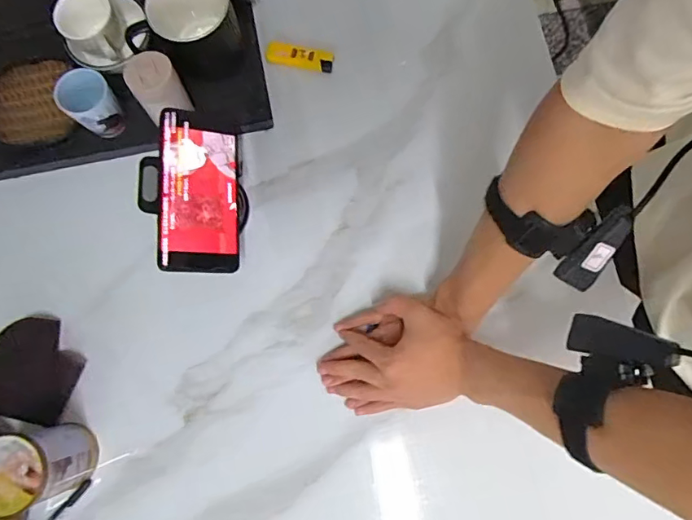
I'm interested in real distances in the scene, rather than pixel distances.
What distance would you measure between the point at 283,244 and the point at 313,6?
1.281ft

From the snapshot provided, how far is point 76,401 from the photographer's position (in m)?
0.535

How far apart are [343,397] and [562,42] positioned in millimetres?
1391

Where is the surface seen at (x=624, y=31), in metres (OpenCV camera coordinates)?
(0.149, -0.122, 0.267)

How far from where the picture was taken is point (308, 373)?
54.8 cm

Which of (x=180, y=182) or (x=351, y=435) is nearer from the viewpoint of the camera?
(x=180, y=182)

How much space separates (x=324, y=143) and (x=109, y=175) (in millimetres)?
253

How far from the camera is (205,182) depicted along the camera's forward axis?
0.501 meters

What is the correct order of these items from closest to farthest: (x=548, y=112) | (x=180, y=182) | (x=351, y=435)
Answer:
1. (x=548, y=112)
2. (x=180, y=182)
3. (x=351, y=435)

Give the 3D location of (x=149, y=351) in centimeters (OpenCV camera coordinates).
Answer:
(-21.6, 10.1, 54.9)

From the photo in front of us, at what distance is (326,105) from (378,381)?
1.097ft

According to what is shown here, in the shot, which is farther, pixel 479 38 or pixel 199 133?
pixel 479 38

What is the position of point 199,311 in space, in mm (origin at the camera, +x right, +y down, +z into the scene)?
(-163, 57, 555)

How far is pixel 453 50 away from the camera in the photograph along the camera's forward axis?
620 mm

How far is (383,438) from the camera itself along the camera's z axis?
1.756 ft

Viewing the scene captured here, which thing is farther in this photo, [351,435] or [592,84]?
[351,435]

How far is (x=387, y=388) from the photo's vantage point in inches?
18.95

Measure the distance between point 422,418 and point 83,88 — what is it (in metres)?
0.501

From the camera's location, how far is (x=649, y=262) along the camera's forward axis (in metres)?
0.543

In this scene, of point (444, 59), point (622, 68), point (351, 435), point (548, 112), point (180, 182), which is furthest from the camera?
point (444, 59)

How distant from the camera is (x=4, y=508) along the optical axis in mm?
432

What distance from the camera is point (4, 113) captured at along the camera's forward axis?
22.83 inches

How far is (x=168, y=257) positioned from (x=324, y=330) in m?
0.182
